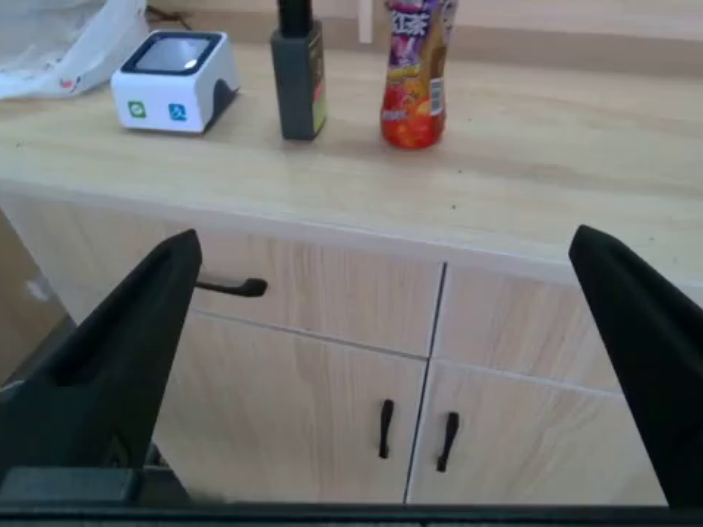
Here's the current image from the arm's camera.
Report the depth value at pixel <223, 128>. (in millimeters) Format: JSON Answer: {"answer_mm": 523}
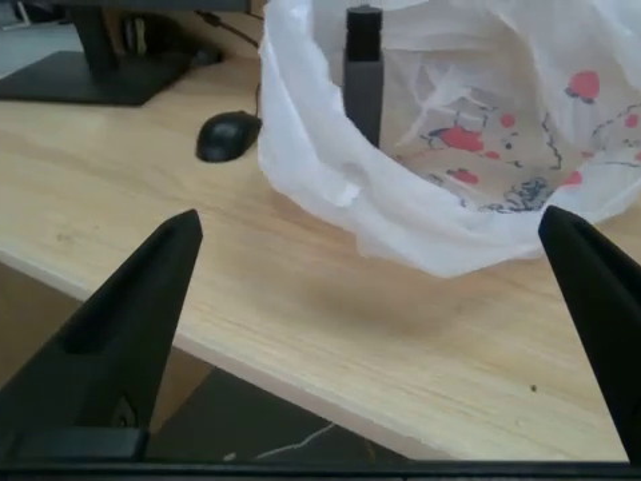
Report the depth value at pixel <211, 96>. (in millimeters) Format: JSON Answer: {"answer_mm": 601}
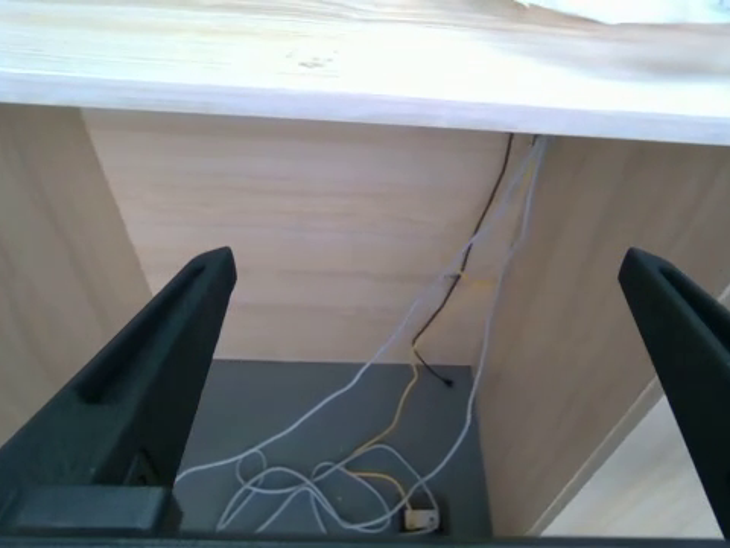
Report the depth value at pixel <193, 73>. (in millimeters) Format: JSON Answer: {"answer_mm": 255}
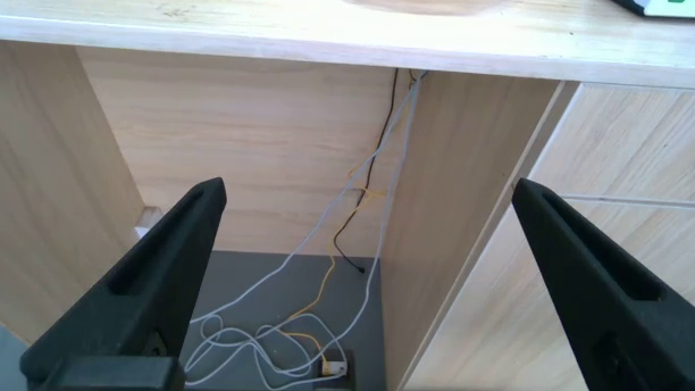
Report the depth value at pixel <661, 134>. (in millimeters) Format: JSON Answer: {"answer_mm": 333}
